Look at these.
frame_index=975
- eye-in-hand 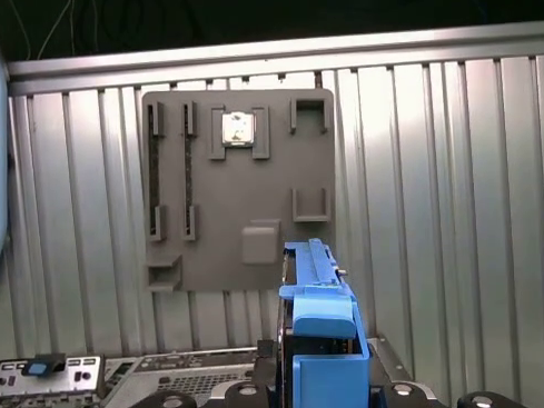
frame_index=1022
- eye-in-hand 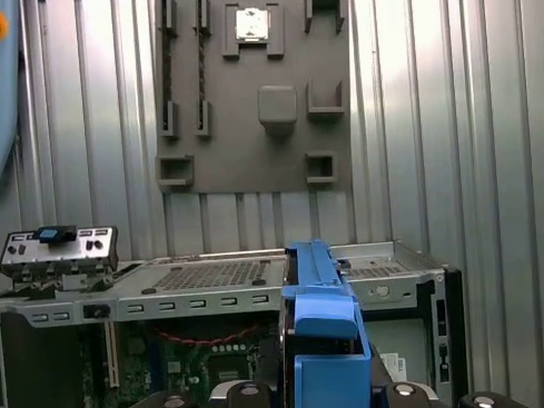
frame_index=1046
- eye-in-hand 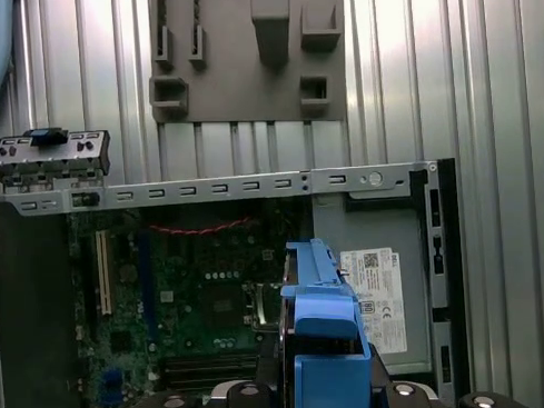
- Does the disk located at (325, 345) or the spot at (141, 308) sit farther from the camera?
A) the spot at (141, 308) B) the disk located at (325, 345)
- A)
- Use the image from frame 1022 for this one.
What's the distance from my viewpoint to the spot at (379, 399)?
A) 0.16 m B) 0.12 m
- B)
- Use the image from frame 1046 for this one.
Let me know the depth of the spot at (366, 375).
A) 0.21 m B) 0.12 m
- B)
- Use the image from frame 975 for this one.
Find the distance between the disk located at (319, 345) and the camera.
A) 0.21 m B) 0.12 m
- B)
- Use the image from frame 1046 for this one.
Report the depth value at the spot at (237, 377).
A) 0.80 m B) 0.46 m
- B)
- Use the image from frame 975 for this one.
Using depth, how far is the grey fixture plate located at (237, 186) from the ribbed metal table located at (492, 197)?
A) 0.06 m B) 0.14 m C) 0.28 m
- C)
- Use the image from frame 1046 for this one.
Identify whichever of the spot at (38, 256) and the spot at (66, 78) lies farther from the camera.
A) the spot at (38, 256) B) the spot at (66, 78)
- B)
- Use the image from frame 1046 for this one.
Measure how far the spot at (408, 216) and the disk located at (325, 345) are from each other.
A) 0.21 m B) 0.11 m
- A)
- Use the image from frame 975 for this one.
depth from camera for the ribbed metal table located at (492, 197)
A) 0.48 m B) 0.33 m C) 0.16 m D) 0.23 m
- A)
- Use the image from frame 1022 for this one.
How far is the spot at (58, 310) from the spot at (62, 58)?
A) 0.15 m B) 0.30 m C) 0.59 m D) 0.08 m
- B)
